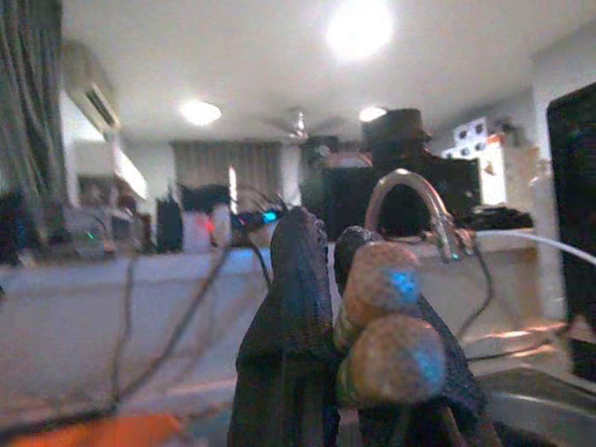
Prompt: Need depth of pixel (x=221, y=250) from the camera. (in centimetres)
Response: 53.0

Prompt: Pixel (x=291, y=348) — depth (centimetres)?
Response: 6.0

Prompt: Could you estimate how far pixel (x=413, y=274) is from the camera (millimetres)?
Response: 66

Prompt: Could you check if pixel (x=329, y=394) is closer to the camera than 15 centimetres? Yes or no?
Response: Yes

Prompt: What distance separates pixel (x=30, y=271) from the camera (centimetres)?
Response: 44.7

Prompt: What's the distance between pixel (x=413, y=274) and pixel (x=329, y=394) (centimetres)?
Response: 2.5

